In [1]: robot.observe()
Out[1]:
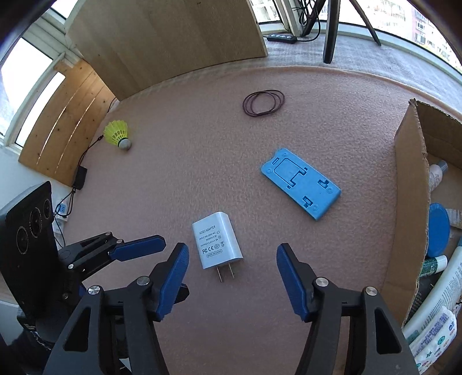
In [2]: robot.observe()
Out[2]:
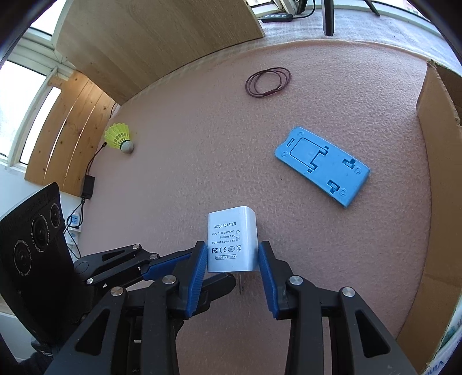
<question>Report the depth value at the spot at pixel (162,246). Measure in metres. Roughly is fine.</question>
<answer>0.20</answer>
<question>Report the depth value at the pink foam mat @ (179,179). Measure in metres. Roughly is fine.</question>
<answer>0.21</answer>
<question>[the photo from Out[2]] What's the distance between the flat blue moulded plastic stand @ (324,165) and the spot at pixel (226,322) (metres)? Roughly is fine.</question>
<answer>0.16</answer>
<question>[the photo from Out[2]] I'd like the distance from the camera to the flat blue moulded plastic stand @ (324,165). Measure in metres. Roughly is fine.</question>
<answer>0.12</answer>
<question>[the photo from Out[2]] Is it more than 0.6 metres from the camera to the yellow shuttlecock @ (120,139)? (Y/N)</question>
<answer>N</answer>
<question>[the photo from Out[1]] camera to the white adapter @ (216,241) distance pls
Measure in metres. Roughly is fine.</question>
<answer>0.15</answer>
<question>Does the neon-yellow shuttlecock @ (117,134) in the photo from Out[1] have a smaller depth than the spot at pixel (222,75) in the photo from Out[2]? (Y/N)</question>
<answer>N</answer>
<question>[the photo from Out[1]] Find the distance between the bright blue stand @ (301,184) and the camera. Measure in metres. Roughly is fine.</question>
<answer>0.15</answer>
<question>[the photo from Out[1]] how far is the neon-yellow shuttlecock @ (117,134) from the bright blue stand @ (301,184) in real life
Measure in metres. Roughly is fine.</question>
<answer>0.36</answer>
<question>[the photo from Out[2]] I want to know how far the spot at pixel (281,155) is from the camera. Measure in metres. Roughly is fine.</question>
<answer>0.14</answer>
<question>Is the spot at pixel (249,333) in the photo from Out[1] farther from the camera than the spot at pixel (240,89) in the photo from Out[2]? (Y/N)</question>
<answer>N</answer>
